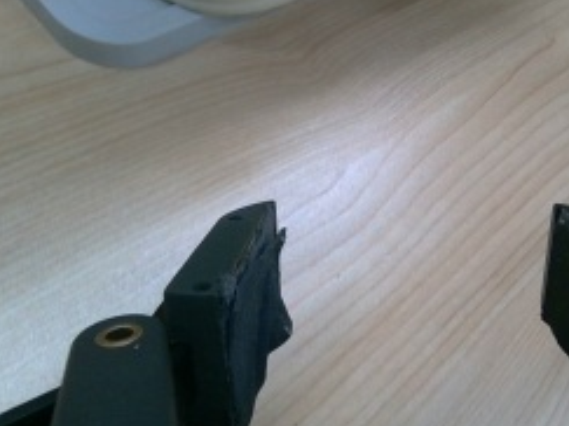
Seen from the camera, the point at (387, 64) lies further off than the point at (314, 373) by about 2.4 inches.
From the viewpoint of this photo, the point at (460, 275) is 7.2 inches away.
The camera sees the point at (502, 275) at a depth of 7.4 inches.
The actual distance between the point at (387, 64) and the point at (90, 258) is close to 5.6 inches.
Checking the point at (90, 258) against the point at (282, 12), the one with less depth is the point at (90, 258).
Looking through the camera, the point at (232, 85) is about 7.7 inches away.
